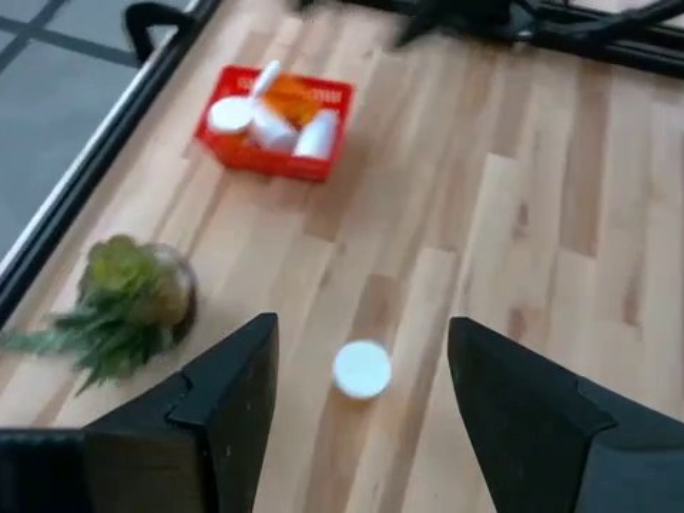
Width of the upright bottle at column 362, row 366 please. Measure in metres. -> approximately 0.046 metres
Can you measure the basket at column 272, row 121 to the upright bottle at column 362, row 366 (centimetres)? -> approximately 27.6 centimetres
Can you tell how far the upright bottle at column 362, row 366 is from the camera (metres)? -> approximately 0.365 metres
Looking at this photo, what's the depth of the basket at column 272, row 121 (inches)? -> approximately 19.3 inches
